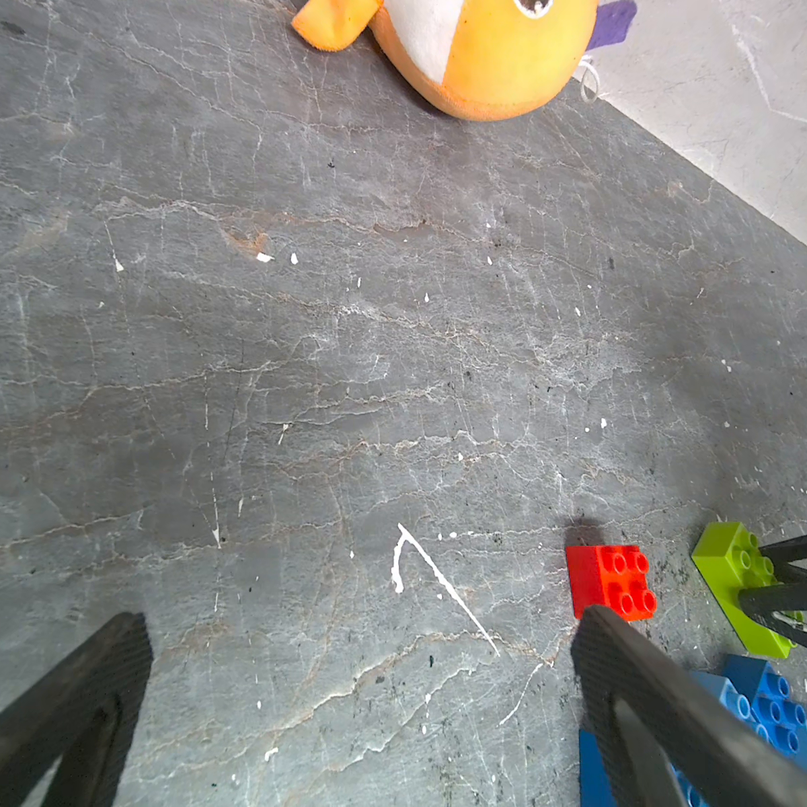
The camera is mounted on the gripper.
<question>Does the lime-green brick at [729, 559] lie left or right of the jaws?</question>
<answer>right</answer>
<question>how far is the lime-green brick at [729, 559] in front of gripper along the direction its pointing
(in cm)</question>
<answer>approximately 12.5 cm</answer>
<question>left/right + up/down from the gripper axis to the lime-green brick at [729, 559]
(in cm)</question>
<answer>20.9 cm right / 11.0 cm down</answer>
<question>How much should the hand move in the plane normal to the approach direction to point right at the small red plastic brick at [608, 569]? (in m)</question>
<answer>0.119 m right / 0.084 m down</answer>
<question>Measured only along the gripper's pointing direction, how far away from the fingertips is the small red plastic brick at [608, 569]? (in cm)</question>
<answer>approximately 9.4 cm</answer>
